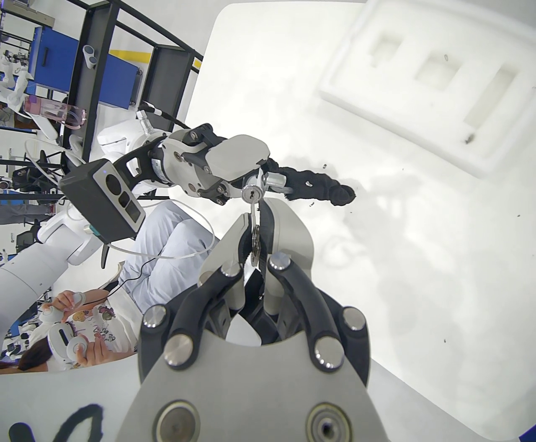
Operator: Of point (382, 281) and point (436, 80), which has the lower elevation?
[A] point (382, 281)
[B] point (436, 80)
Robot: A
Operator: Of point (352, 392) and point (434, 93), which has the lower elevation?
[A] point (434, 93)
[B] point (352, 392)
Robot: A
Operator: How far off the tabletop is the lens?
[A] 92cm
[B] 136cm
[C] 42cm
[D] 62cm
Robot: C
